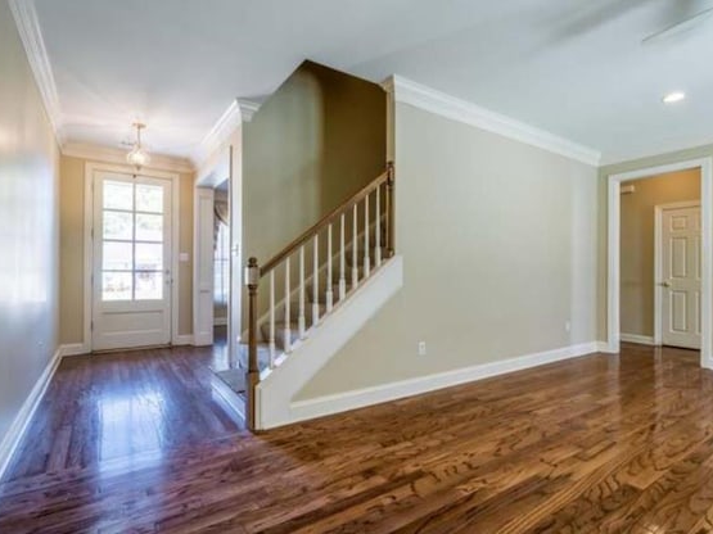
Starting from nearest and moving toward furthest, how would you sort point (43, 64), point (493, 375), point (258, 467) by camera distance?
1. point (258, 467)
2. point (43, 64)
3. point (493, 375)

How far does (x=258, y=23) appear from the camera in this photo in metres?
2.66

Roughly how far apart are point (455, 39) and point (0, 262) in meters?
3.12

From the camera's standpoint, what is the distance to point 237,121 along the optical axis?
13.3ft

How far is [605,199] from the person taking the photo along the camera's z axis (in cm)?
545

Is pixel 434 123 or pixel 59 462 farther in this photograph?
pixel 434 123

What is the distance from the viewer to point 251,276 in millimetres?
2912

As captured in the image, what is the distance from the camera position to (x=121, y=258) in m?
5.65

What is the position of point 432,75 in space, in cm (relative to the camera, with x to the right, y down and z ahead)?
(65, -162, 339)

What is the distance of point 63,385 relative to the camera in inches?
157

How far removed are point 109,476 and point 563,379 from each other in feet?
12.8

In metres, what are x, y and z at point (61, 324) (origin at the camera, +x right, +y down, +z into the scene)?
(-3.70, 0.72, 5.27)

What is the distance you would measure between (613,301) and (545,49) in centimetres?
384

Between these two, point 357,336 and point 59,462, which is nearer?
point 59,462

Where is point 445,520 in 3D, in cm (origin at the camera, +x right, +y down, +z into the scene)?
(40, 113, 178)

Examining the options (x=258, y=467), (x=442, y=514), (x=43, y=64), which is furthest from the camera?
(x=43, y=64)

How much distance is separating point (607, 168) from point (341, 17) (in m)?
4.59

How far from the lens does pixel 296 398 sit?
3027 millimetres

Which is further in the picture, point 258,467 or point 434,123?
point 434,123

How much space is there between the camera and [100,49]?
9.92 feet

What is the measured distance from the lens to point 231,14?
257cm

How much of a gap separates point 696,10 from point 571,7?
855 millimetres

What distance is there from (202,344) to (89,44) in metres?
4.11
